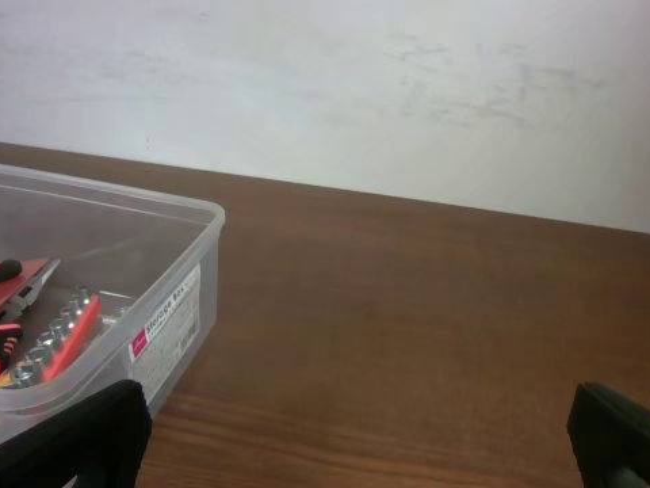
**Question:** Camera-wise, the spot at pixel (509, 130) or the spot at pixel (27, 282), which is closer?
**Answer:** the spot at pixel (27, 282)

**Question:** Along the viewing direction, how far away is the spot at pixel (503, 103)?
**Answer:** 530 mm

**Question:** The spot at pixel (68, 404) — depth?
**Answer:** 188 mm

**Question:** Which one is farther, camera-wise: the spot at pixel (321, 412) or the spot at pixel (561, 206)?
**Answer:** the spot at pixel (561, 206)

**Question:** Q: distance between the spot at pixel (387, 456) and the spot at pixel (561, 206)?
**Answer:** 461 mm

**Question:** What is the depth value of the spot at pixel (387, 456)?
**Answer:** 272 mm

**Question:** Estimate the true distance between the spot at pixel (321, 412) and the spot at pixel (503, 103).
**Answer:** 432 mm

